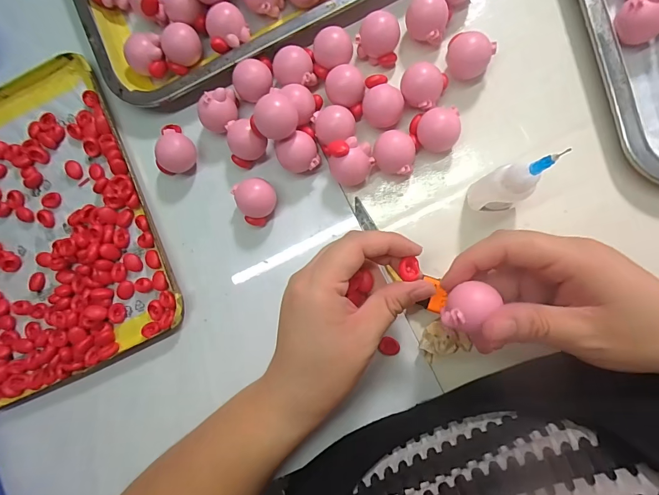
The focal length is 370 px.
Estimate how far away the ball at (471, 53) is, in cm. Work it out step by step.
Endpoints: (446, 53), (495, 53)
True size ≈ 3.5 cm
Size in pixels = 495 − 446 = 49 px
Distance = focal length × true size / size in pixels = 370 × 3.5 / 49 = 26.4 cm
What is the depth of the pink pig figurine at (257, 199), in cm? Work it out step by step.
Endpoints: (255, 177), (255, 226)
True size ≈ 3.7 cm
Size in pixels = 226 − 177 = 49 px
Distance = focal length × true size / size in pixels = 370 × 3.7 / 49 = 27.9 cm
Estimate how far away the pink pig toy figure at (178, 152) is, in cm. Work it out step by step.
Endpoints: (174, 124), (174, 175)
True size ≈ 3.9 cm
Size in pixels = 175 − 124 = 51 px
Distance = focal length × true size / size in pixels = 370 × 3.9 / 51 = 28.3 cm
